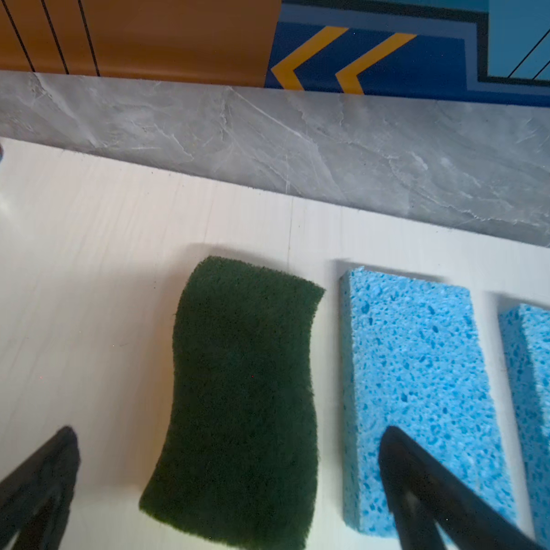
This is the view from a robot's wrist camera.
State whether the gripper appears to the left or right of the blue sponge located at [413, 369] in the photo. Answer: Left.
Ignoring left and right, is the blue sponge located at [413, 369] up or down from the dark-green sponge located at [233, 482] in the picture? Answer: Up.
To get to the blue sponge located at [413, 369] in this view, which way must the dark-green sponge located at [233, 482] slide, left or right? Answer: Right.
